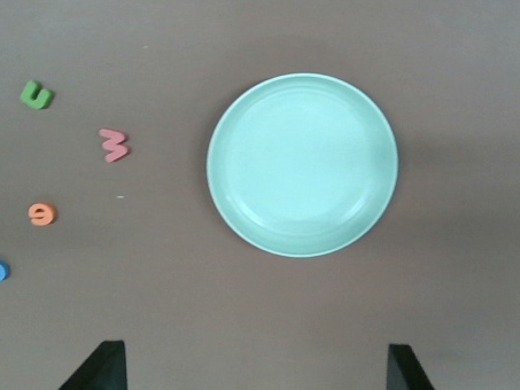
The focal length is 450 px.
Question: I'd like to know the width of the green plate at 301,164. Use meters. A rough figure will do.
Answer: Around 0.20m across.

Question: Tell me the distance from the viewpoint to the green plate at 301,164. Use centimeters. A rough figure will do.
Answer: 48cm from the camera.

